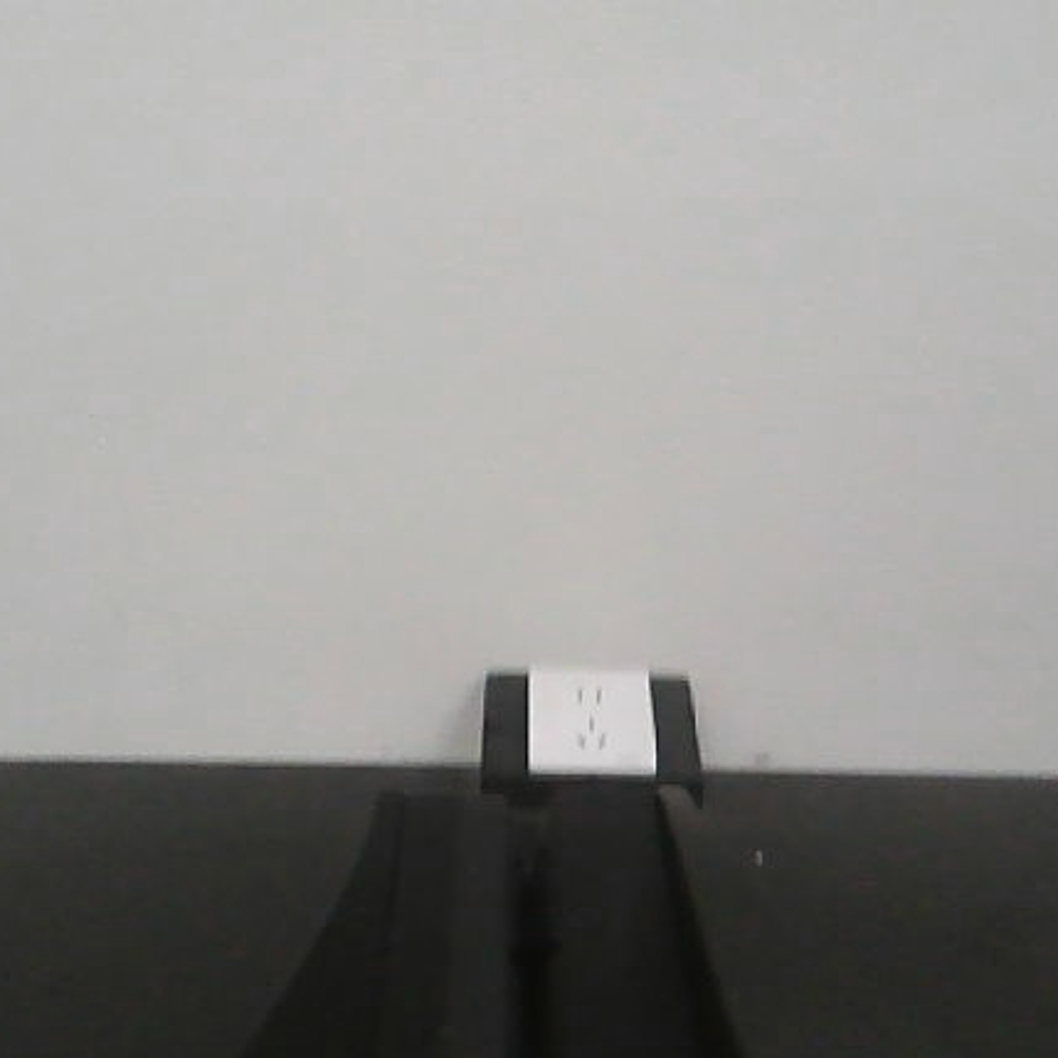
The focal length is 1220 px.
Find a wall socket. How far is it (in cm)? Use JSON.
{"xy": [590, 716], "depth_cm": 84.2}
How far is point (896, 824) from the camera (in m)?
0.795
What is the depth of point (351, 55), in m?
0.814
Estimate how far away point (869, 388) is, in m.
0.850
